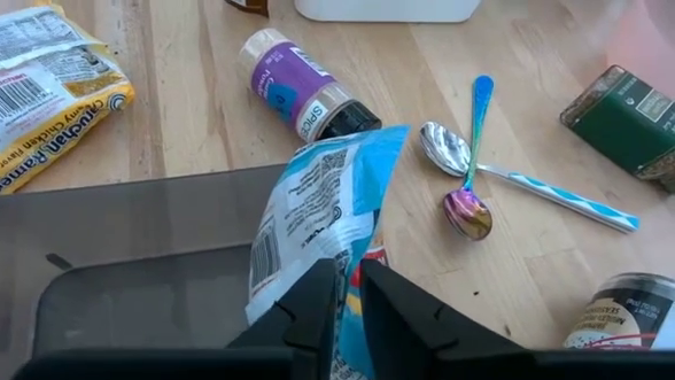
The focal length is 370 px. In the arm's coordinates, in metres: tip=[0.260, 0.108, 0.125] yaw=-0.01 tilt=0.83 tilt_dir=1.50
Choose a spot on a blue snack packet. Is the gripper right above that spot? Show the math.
Blue snack packet: at (325, 218)
Going straight down, the gripper lands at: (344, 271)
Gap right in the image ~ -0.005 m
Gap up in the image ~ 0.018 m
Image right, in the arm's axes = (cos(yaw), sin(yaw)) = (cos(-0.01), sin(-0.01)) = (1.000, -0.010)
Image up, in the arm's axes = (-sin(yaw), cos(yaw)) = (0.010, 1.000)
Move = gap right * image right + gap up * image up = -0.005 * (1.000, -0.010) + 0.018 * (0.010, 1.000) = (-0.005, 0.018) m
Target = tip + move = (0.260, 0.108) + (-0.005, 0.018) = (0.255, 0.126) m
Distance to move = sqrt((-0.005)**2 + 0.018**2) = 0.019 m
Lined up (within 0.02 m)? 0.019 < 0.02, so yes
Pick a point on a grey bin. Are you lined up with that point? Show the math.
Grey bin: at (114, 264)
Going straight down, the gripper lands at: (344, 271)
Gap right in the image ~ -0.125 m
Gap up in the image ~ 0.040 m
Image right, in the arm's axes = (cos(yaw), sin(yaw)) = (cos(-0.01), sin(-0.01)) = (1.000, -0.010)
Image up, in the arm's axes = (-sin(yaw), cos(yaw)) = (0.010, 1.000)
Move = gap right * image right + gap up * image up = -0.125 * (1.000, -0.010) + 0.040 * (0.010, 1.000) = (-0.125, 0.041) m
Target = tip + move = (0.260, 0.108) + (-0.125, 0.041) = (0.135, 0.149) m
Distance to move = sqrt((-0.125)**2 + 0.041**2) = 0.132 m
Lined up (within 0.02 m)? 0.132 >= 0.02, so no
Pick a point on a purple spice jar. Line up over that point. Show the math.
Purple spice jar: at (302, 92)
Going straight down, the gripper lands at: (344, 271)
Gap right in the image ~ -0.011 m
Gap up in the image ~ 0.151 m
Image right, in the arm's axes = (cos(yaw), sin(yaw)) = (cos(-0.01), sin(-0.01)) = (1.000, -0.010)
Image up, in the arm's axes = (-sin(yaw), cos(yaw)) = (0.010, 1.000)
Move = gap right * image right + gap up * image up = -0.011 * (1.000, -0.010) + 0.151 * (0.010, 1.000) = (-0.009, 0.151) m
Target = tip + move = (0.260, 0.108) + (-0.009, 0.151) = (0.251, 0.259) m
Distance to move = sqrt((-0.009)**2 + 0.151**2) = 0.151 m
Lined up before moving (within 0.02 m)? 0.151 >= 0.02, so no
